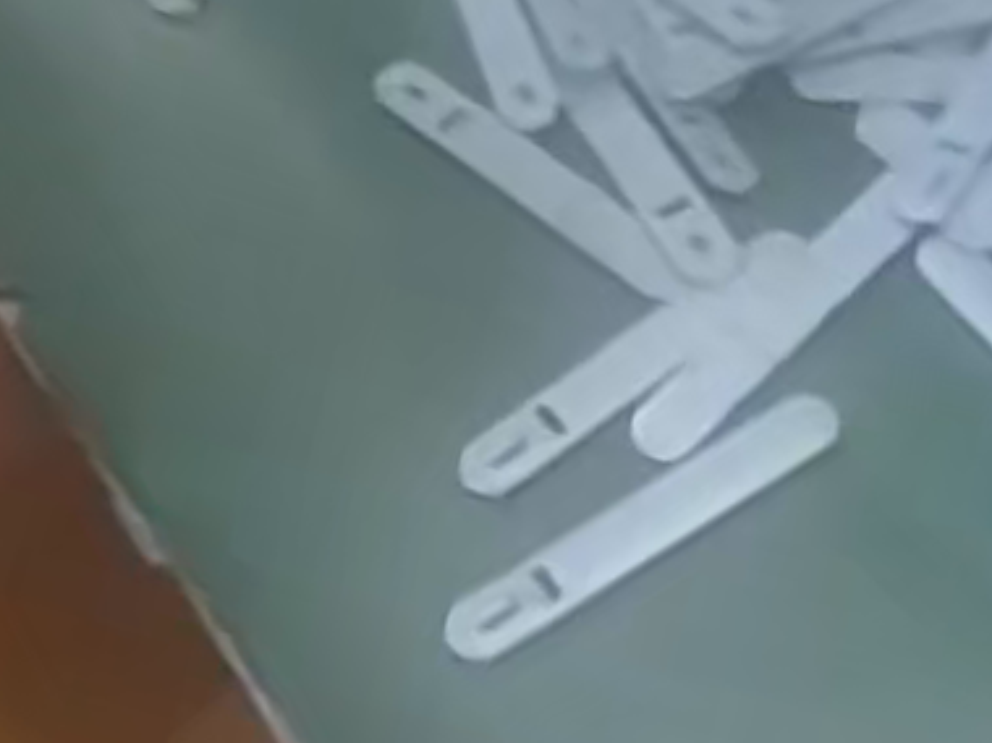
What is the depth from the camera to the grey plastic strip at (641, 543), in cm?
40.7
